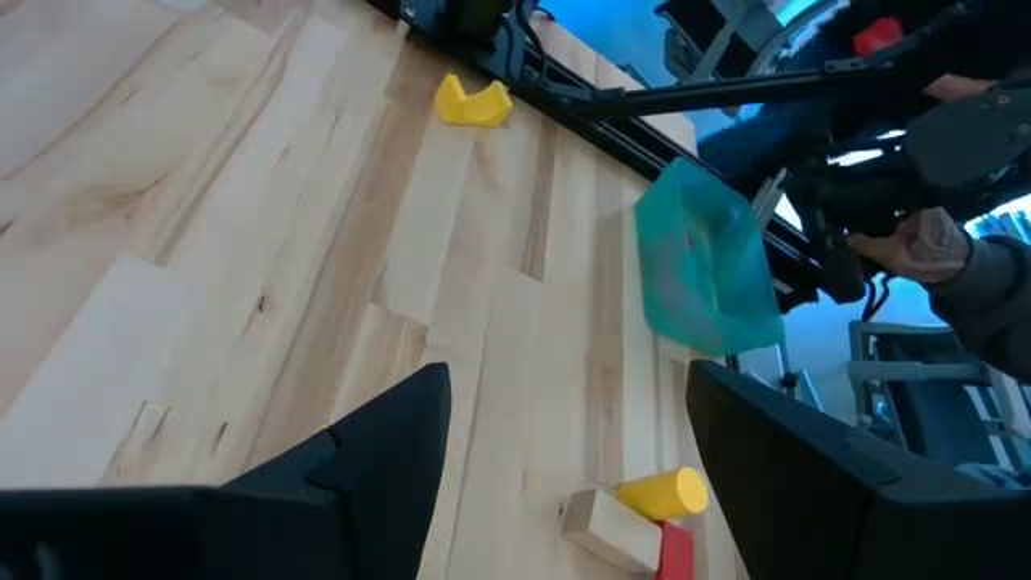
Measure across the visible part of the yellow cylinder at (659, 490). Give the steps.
Actual size ≈ 2.9 cm
Edge pixels: (656, 475), (667, 519)
Size in pixels = √((667 - 656)² + (519 - 475)²) = 45 px
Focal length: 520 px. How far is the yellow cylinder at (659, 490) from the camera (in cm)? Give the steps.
Distance = focal length · actual size / size in pixels = 520 · 2.9 / 45 = 33.5 cm
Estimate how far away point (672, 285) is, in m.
0.47
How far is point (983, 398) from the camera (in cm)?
164.5
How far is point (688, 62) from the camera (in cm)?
194.3
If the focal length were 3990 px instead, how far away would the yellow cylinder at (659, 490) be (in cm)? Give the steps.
Distance = focal length · actual size / size in pixels = 3990 · 2.9 / 45 = 257.1 cm
